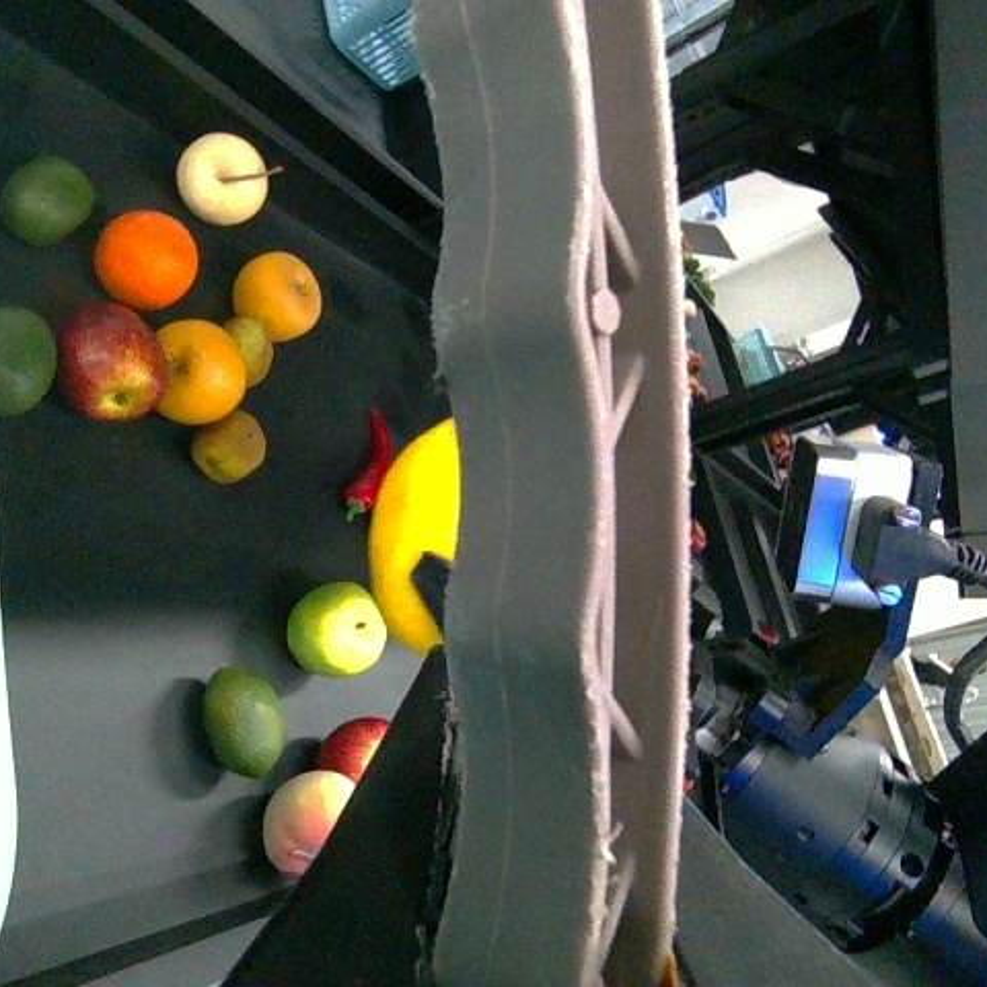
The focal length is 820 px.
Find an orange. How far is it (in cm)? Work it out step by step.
Position in the image: (147, 256)
Edge pixels: (95, 260), (198, 260)
Span in the image = 198 - 95 = 103 px
Real span ≈ 7.7 cm
Distance = focal length · real span / span in the image = 820 · 7.7 / 103 = 61.3 cm
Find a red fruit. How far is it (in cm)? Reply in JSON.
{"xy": [348, 749], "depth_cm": 64.9}
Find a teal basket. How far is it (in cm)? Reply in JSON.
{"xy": [385, 40], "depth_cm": 119.9}
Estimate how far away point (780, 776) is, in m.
0.242
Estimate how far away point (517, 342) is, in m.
0.060
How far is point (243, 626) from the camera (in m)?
0.659
